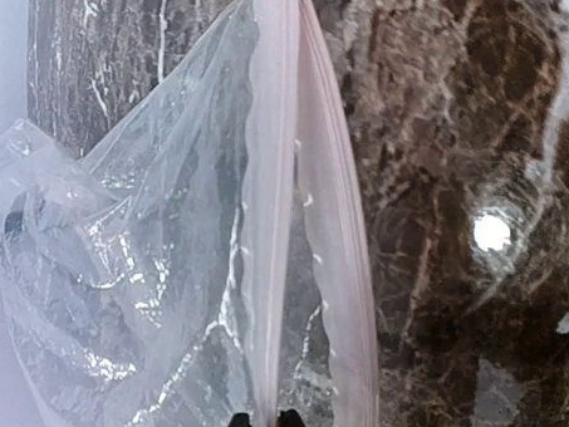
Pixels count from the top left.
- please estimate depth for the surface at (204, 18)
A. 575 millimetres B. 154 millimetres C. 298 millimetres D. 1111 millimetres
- B
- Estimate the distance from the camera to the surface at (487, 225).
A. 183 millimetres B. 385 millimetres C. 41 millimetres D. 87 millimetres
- D
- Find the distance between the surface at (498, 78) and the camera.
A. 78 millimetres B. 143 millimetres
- A
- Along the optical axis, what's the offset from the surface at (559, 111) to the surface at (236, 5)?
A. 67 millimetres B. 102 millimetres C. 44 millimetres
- A
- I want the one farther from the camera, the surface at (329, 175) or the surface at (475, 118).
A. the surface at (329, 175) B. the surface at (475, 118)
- A
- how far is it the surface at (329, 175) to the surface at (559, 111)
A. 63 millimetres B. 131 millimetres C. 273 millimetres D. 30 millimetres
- A
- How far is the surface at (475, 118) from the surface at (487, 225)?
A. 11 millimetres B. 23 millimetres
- B
